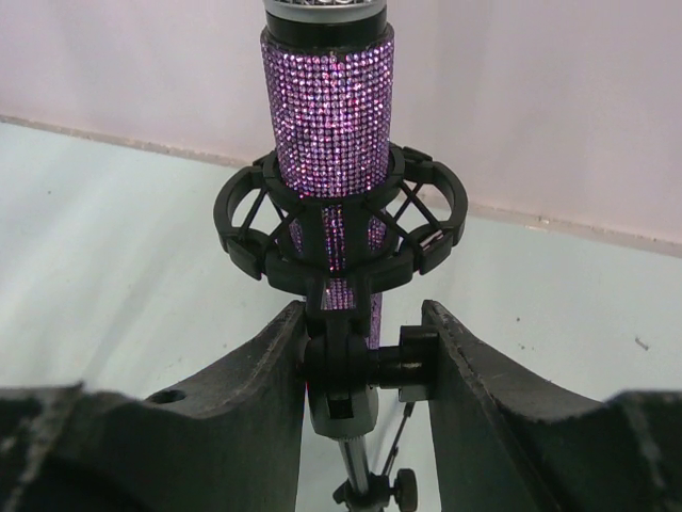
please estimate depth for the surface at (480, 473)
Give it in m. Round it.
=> 0.07
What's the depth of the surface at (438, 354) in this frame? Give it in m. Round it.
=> 0.11
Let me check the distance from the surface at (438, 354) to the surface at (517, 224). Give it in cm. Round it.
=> 51
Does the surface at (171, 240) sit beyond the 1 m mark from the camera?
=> No
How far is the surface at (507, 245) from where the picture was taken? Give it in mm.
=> 549
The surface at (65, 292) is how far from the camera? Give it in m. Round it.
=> 0.54
